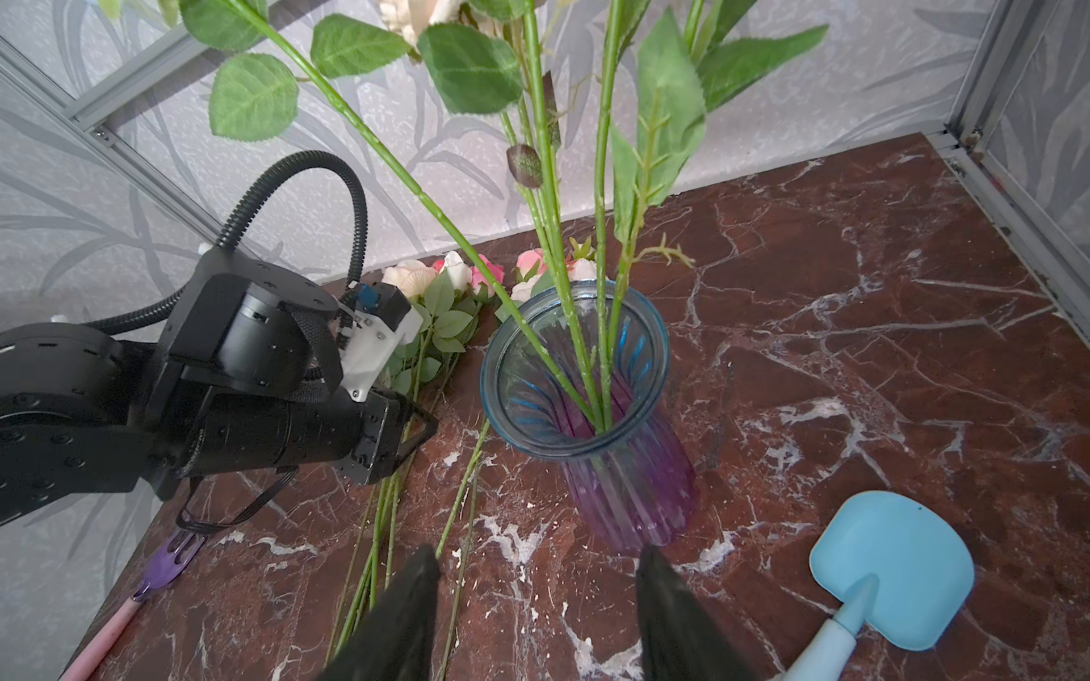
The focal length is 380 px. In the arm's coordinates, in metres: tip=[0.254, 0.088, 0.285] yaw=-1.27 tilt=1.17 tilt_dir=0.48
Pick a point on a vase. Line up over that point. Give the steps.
Vase: pixel (630, 474)
Where the gripper would land: (668, 633)
Error right in the picture ≈ 0.010 m (measured in the arm's xy plane; from this camera angle, the point appears left of the landing spot)
Error up in the picture ≈ 0.068 m
Picture right, in the arm's axes = (cos(yaw), sin(yaw)) = (cos(-1.27), sin(-1.27)) = (0.296, -0.955)
Picture up, in the arm's axes = (-sin(yaw), cos(yaw)) = (0.955, 0.296)
Move = error right · picture right + error up · picture up = 0.010 · (0.296, -0.955) + 0.068 · (0.955, 0.296) = (0.068, 0.011) m
Goal = tip + move = (0.254, 0.088) + (0.068, 0.011) = (0.322, 0.099) m
Distance to move = √(0.068² + 0.011²) = 0.069 m
Lined up before moving (within 0.02 m)? 0.069 ≥ 0.02, so no
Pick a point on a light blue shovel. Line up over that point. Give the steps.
Light blue shovel: pixel (891, 561)
Where the gripper would land: (668, 633)
Error right in the picture ≈ 0.159 m
Error up in the picture ≈ 0.032 m
Picture right, in the arm's axes = (cos(yaw), sin(yaw)) = (cos(-1.27), sin(-1.27)) = (0.296, -0.955)
Picture up, in the arm's axes = (-sin(yaw), cos(yaw)) = (0.955, 0.296)
Move = error right · picture right + error up · picture up = 0.159 · (0.296, -0.955) + 0.032 · (0.955, 0.296) = (0.078, -0.142) m
Goal = tip + move = (0.254, 0.088) + (0.078, -0.142) = (0.332, -0.054) m
Distance to move = √(0.078² + (-0.142)²) = 0.162 m
Lined up before moving (within 0.02 m)? 0.162 ≥ 0.02, so no
